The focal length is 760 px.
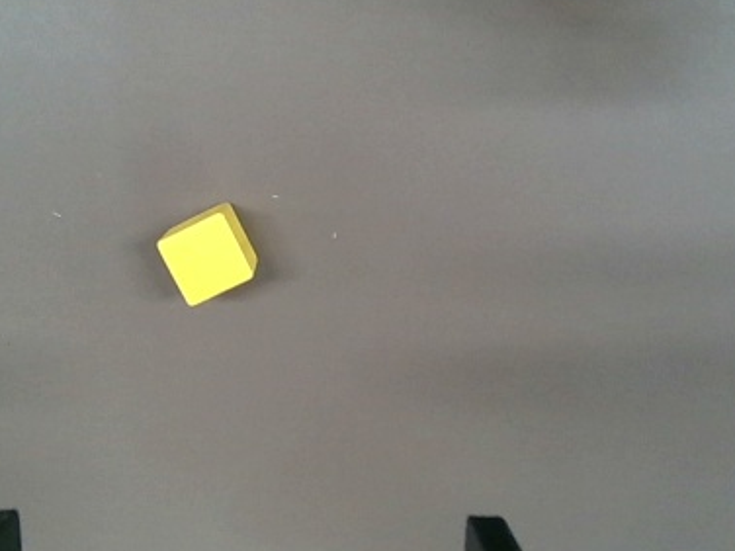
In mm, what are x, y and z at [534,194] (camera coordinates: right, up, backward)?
(118, 58, -550)

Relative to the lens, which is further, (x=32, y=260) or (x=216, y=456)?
(x=216, y=456)

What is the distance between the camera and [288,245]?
54.4 cm

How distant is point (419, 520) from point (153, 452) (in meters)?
0.215

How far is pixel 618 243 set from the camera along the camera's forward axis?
56.4 centimetres

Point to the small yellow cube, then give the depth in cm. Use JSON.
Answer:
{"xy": [208, 256], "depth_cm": 48.9}

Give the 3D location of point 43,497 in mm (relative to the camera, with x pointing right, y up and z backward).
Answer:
(-255, -175, -577)

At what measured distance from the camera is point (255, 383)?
0.568 metres

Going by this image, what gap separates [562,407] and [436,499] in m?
0.120

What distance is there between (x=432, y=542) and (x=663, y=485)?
18.5 cm

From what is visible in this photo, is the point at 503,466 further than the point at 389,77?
Yes

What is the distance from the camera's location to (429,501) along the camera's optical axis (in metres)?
0.603

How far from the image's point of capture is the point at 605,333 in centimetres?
57.9

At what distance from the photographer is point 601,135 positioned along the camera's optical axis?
0.543 metres

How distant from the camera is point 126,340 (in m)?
0.552

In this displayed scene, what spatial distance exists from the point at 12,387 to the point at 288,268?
230 mm

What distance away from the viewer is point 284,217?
1.767ft

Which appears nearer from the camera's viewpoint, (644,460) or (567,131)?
(567,131)
